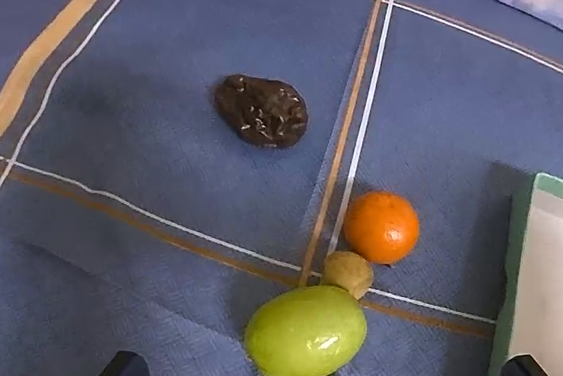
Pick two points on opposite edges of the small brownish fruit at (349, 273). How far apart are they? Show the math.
Actual size ≈ 2.3 cm
Edge pixels: (324, 261), (371, 283)
Size in pixels = sqrt((371 - 324)^2 + (283 - 261)^2) = 52 px
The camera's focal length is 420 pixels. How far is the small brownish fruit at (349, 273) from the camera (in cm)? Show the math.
Distance from the camera = focal length * actual size / size in pixels = 420 * 2.3 / 52 = 18.6 cm
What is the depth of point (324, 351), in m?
0.160
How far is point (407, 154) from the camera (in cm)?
23.5
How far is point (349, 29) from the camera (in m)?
0.269
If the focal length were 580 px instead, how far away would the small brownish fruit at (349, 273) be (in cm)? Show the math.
Distance from the camera = focal length * actual size / size in pixels = 580 * 2.3 / 52 = 25.7 cm
